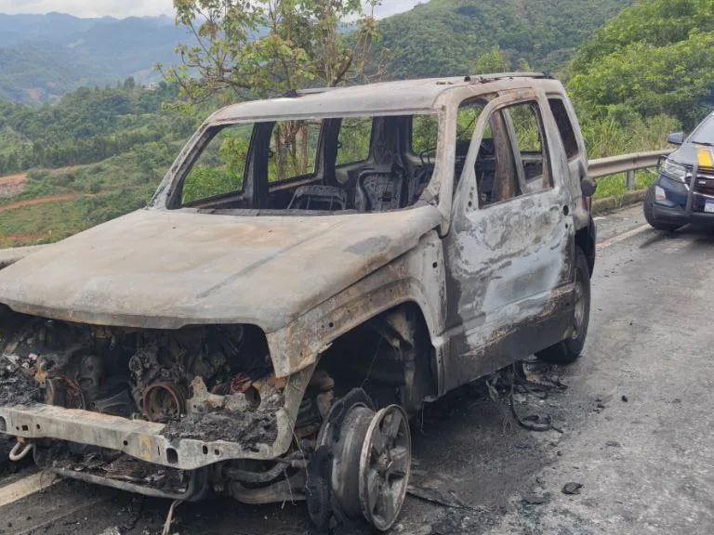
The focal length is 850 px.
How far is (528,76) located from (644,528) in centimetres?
311

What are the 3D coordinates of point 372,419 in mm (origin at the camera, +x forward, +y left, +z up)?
(3323, -58, -590)

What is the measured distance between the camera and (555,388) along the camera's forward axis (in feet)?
17.2

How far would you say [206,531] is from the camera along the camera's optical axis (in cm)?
331

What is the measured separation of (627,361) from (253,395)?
344 cm

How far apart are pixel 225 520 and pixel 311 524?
349 mm

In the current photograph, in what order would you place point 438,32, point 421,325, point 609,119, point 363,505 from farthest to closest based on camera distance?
point 438,32 > point 609,119 > point 421,325 > point 363,505

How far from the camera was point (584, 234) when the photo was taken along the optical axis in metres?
5.78

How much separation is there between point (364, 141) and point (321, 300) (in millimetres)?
3207

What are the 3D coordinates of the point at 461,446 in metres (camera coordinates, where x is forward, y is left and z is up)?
(4.29, -0.52, -0.89)

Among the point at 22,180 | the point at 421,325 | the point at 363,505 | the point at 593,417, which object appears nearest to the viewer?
the point at 363,505

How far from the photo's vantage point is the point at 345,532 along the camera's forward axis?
3354 mm

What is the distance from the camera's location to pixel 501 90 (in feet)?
16.2

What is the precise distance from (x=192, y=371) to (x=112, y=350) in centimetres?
52

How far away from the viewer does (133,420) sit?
310 centimetres

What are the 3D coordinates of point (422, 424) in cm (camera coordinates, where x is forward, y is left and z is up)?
(451, -34, -83)

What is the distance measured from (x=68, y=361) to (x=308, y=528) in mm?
1210

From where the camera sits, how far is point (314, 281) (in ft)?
10.4

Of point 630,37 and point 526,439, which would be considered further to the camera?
point 630,37

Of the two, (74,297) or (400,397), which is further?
(400,397)

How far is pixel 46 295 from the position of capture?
11.0ft

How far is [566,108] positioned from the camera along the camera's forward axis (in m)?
5.78
